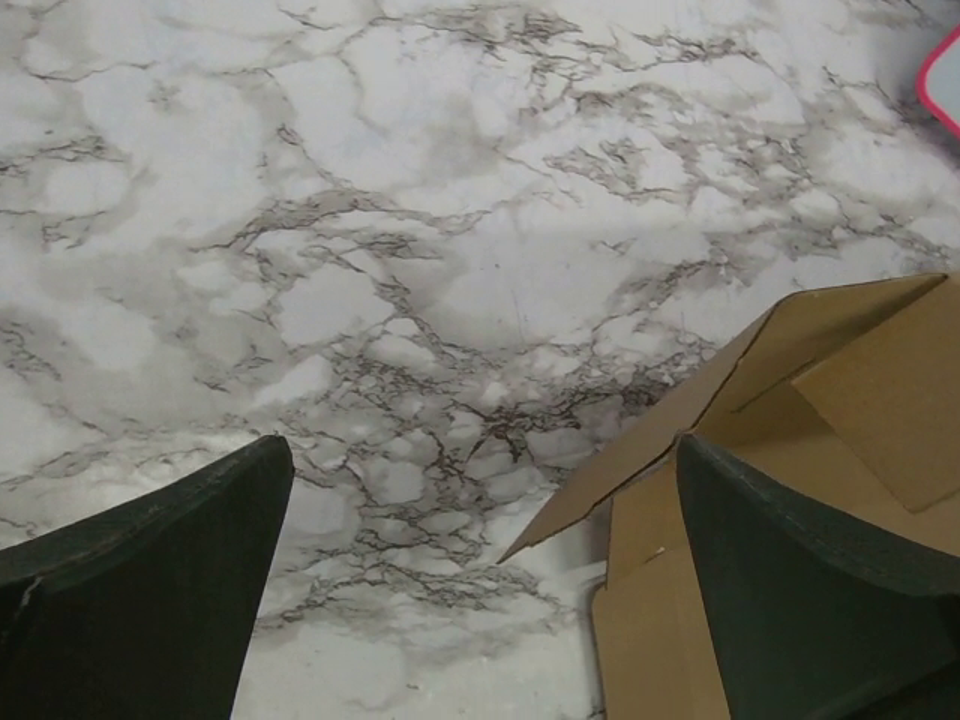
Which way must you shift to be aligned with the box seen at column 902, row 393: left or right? right
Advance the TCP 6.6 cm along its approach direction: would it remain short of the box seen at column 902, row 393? No.
